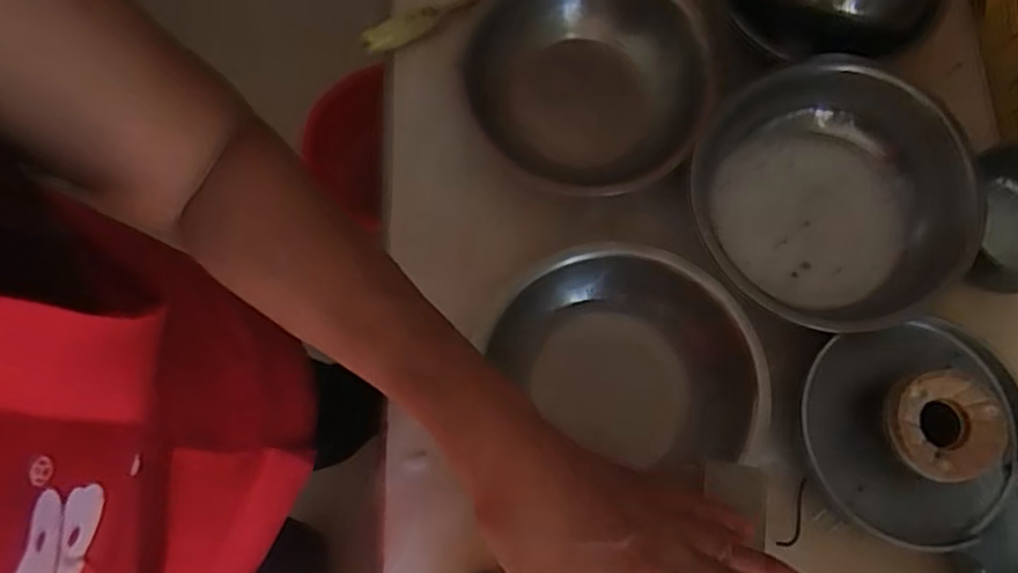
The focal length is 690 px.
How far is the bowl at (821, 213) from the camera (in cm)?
80.8
